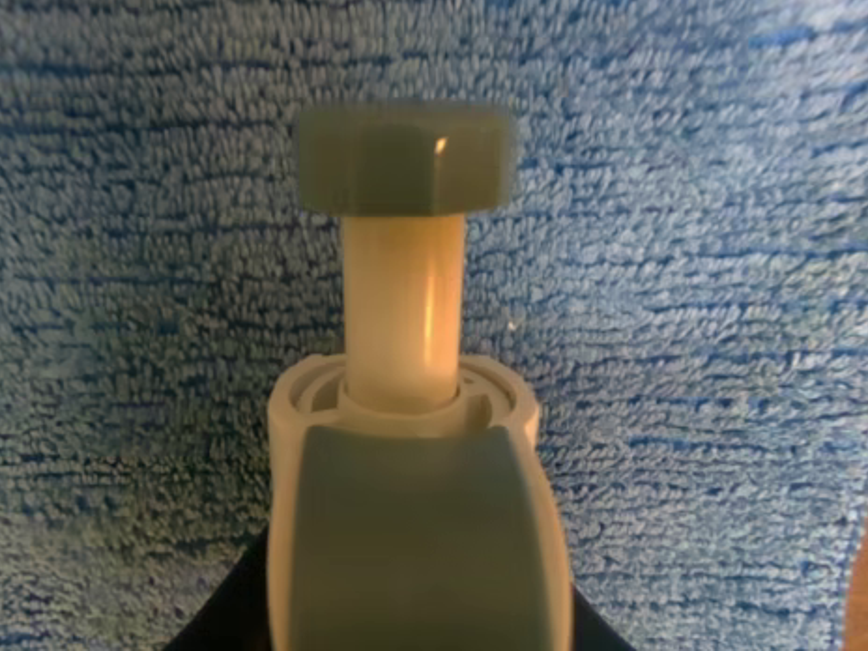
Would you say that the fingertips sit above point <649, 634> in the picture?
Yes.
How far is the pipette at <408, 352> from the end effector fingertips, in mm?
That's about 40 mm.
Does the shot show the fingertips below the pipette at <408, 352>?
Yes.
